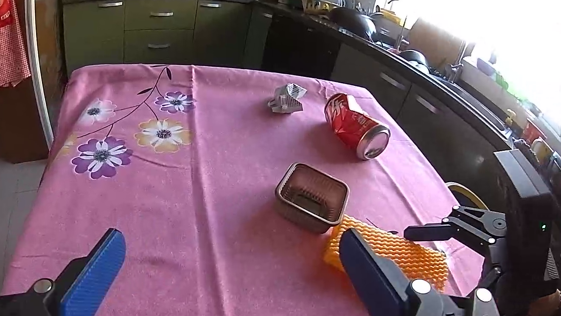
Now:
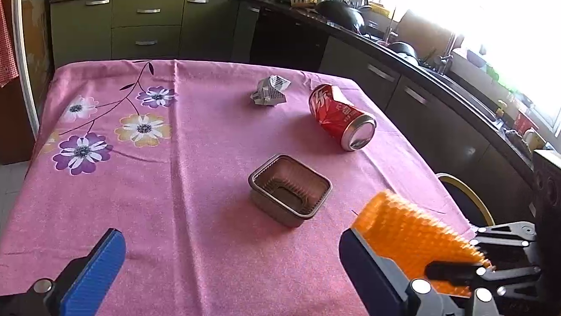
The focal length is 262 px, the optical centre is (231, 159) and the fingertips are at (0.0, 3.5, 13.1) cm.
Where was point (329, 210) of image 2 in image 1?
[345, 218]
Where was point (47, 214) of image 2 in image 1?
[67, 217]
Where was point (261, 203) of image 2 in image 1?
[282, 210]
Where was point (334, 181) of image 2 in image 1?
[350, 190]
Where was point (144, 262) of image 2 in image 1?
[167, 267]
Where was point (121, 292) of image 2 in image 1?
[144, 296]
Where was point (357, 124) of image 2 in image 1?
[372, 133]
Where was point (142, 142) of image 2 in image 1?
[162, 147]
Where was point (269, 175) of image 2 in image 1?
[288, 183]
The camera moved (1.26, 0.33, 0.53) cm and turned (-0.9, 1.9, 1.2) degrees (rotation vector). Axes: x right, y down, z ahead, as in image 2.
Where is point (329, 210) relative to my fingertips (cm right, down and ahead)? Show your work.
Match in image 1: (345, 218)
Lens distortion: too large to triangulate
Estimated depth ≈ 26.1 cm
Right of the camera ≈ 10.4 cm
Down from the camera ≈ 5.4 cm
Offset = (right, down, depth) - fingertips = (10.4, 5.4, 26.1) - (0.0, 3.5, 13.1) = (10.4, 1.9, 13.0) cm
Between the fingers? no
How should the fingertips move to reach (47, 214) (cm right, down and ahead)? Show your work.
Match in image 1: (67, 217)
Lens distortion: too large to triangulate
Estimated depth ≈ 19.3 cm
Right of the camera ≈ -16.9 cm
Down from the camera ≈ 5.0 cm
Offset = (right, down, depth) - fingertips = (-16.9, 5.0, 19.3) - (0.0, 3.5, 13.1) = (-16.9, 1.5, 6.2) cm
Between the fingers? no
